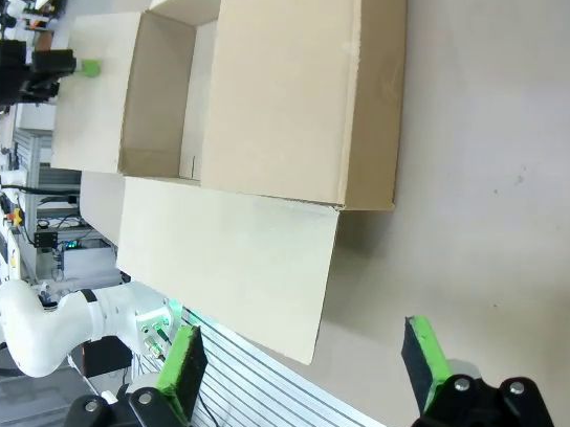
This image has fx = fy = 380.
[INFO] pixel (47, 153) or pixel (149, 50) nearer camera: Pixel (149, 50)
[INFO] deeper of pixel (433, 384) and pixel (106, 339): Pixel (106, 339)
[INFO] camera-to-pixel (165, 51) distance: 50 cm
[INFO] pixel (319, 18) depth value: 27 cm
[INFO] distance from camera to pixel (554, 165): 26 cm
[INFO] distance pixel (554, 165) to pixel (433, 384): 26 cm
